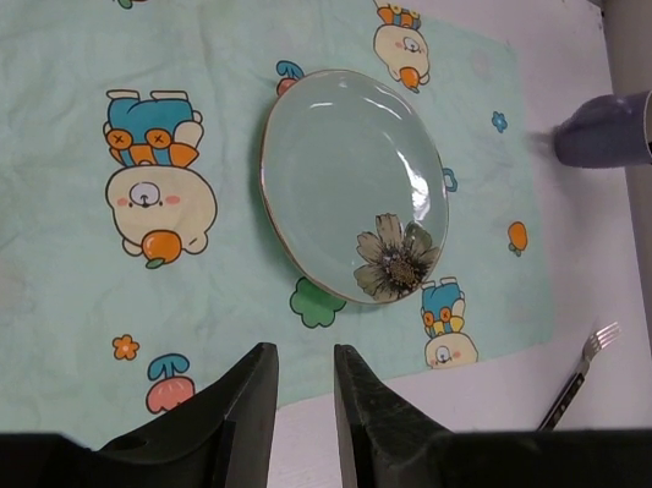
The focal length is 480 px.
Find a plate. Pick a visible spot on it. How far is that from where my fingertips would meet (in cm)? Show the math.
Where the fingertips would meet: at (302, 352), depth: about 14.9 cm
Plate: at (351, 170), depth: about 41.0 cm
Forward = object depth - fingertip depth = 41.0 - 14.9 = 26.1 cm
Right of the fingertips: about 3.2 cm
Down from the fingertips: about -12.8 cm
Total distance = sqrt(forward^2 + right^2 + down^2) = sqrt(26.1^2 + 3.2^2 + (-12.8)^2) = 29.2 cm
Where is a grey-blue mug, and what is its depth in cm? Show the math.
Pixel: (613, 129)
Edges: (606, 95), (615, 167)
Size in pixels = sqrt((615 - 606)^2 + (167 - 95)^2) = 73 px
Actual size: about 8.4 cm
Distance = focal length * actual size / size in pixels = 480 * 8.4 / 73 = 55.2 cm
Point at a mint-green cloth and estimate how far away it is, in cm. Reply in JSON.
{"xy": [91, 341], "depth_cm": 28.8}
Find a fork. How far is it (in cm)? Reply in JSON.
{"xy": [607, 335], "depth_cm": 64.5}
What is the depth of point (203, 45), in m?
0.346
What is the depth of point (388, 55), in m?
0.455
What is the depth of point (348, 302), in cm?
40.1
